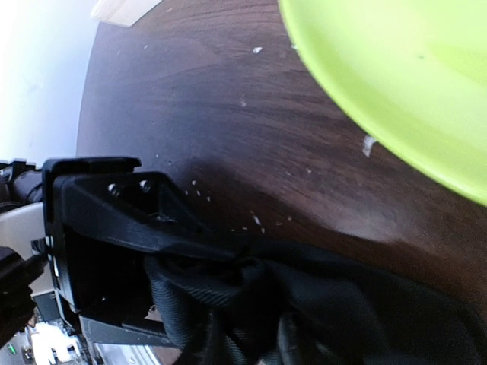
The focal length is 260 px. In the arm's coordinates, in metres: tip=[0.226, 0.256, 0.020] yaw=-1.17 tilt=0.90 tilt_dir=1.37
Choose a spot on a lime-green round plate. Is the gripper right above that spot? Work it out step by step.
Lime-green round plate: pixel (401, 64)
Spot straight below the gripper: (272, 309)
Gap right in the image ≈ 0.057 m
Gap up in the image ≈ 0.085 m
Image right, in the arm's axes = (cos(yaw), sin(yaw)) = (cos(-1.17), sin(-1.17)) = (0.390, -0.921)
Image up, in the arm's axes = (-sin(yaw), cos(yaw)) = (0.921, 0.390)
Move = gap right × image right + gap up × image up = 0.057 × (0.390, -0.921) + 0.085 × (0.921, 0.390) = (0.101, -0.019) m
New position = tip + move = (0.226, 0.256) + (0.101, -0.019) = (0.327, 0.237) m
Distance to move = √(0.101² + (-0.019)²) = 0.103 m
Lined up (within 0.02 m)? 0.103 ≥ 0.02, so no
